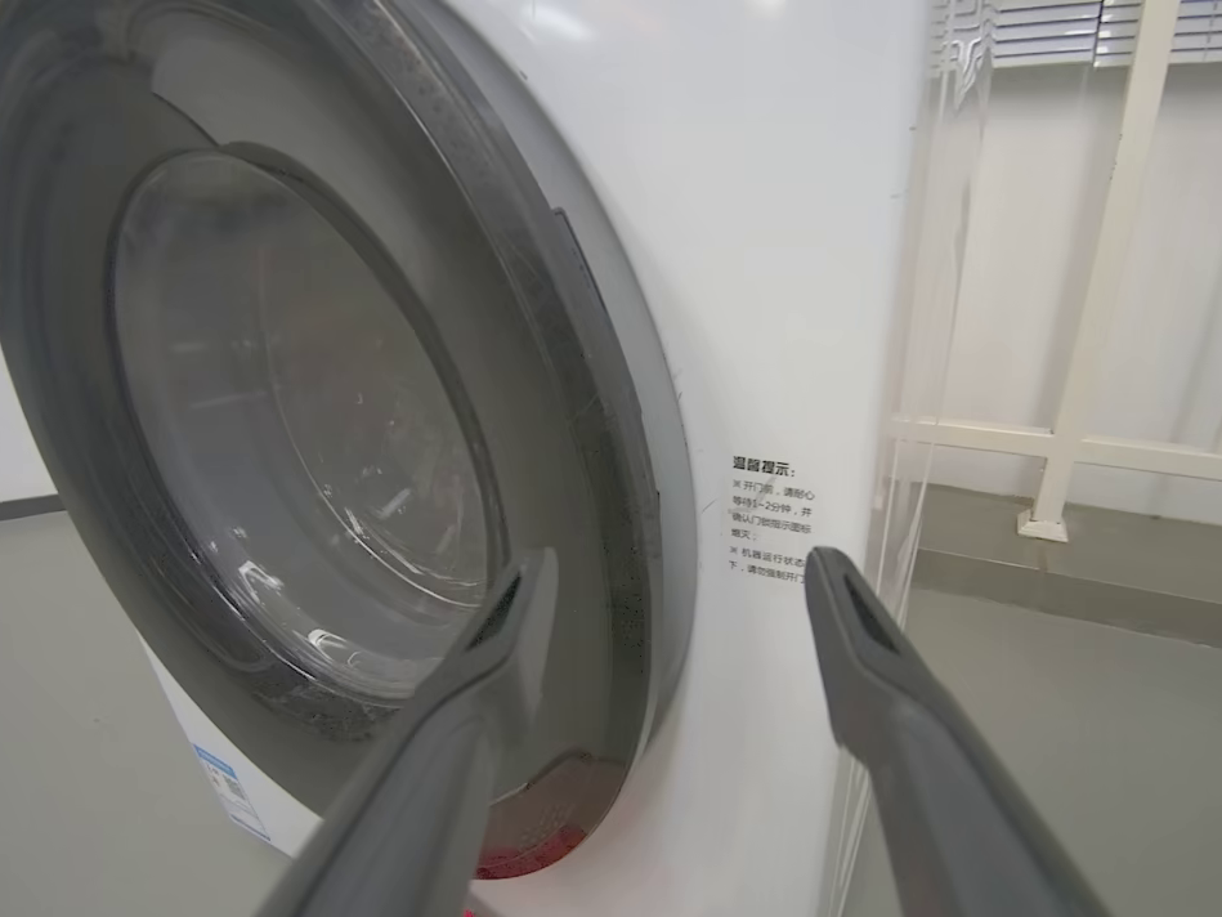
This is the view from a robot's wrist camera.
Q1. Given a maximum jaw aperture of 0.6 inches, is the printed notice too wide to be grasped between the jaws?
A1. Yes

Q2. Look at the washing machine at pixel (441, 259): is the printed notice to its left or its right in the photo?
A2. Right

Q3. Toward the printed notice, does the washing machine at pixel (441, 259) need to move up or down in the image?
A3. Down

